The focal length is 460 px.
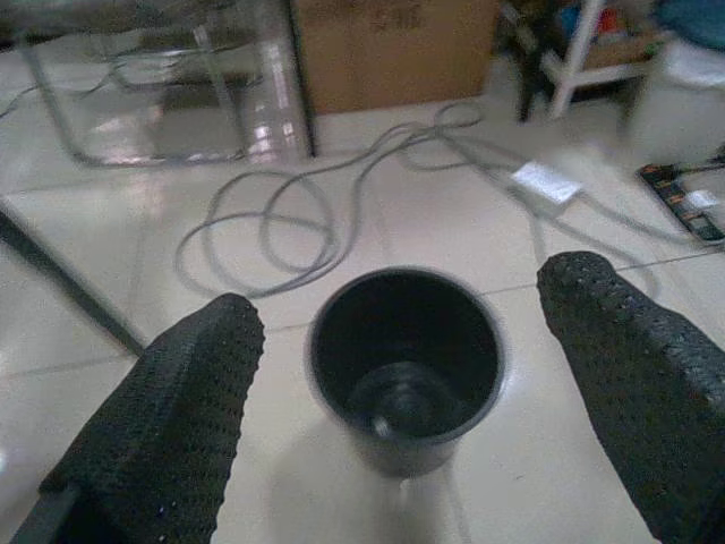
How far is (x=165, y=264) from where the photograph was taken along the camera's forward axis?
1008 mm

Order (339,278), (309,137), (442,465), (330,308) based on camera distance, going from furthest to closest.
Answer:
(309,137), (339,278), (442,465), (330,308)

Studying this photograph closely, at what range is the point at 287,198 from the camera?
1113 mm

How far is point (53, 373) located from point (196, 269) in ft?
1.06

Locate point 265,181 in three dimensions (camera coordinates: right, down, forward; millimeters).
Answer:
(-249, -223, 1152)

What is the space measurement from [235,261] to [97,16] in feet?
1.83

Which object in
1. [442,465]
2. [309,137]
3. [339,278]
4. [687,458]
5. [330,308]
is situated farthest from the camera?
[309,137]

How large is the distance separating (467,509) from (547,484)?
13.4cm

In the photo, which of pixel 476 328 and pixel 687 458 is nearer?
pixel 687 458

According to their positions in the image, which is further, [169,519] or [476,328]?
[476,328]

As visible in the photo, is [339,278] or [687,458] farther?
[339,278]

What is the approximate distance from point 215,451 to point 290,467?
2.439ft

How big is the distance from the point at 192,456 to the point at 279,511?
743 millimetres

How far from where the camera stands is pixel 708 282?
0.93 metres

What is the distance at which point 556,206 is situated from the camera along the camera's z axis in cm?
103.7

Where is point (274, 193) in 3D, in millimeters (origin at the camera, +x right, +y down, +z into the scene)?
(-221, -191, 1125)

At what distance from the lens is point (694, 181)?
3.561 ft

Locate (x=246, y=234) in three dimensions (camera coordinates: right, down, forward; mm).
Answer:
(-271, -85, 1051)

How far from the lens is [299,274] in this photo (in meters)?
0.98

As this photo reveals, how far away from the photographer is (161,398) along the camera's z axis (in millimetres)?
64

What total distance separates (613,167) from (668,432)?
124.4 cm

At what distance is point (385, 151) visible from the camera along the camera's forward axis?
120.2 centimetres

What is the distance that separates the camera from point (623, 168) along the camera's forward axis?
1128mm
